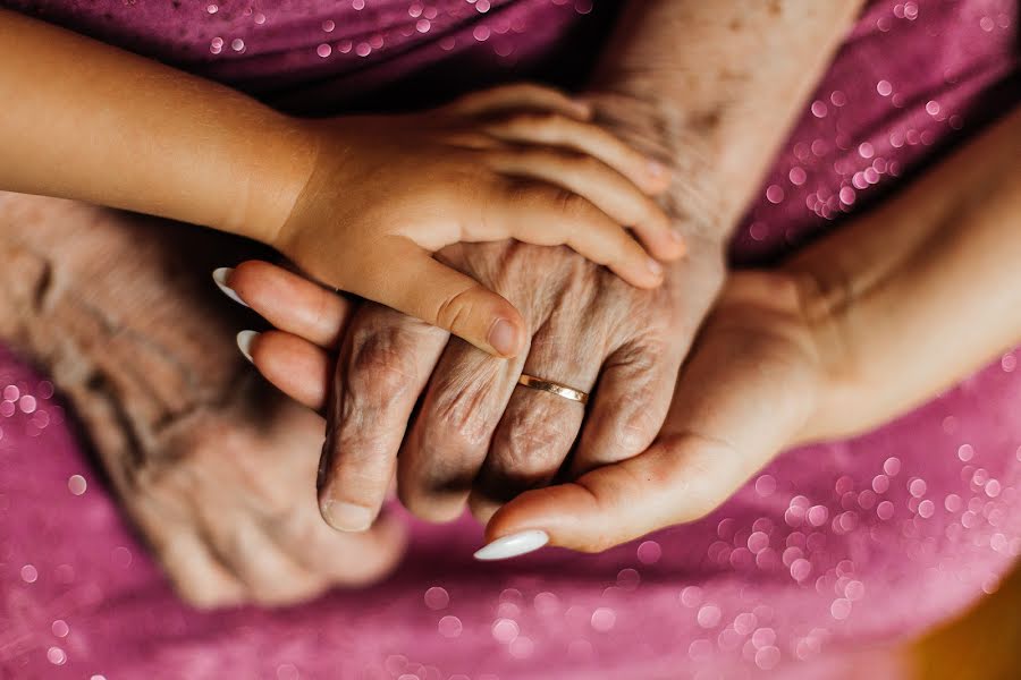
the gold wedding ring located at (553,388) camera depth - 0.333 m.
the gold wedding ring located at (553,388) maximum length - 0.020 m.
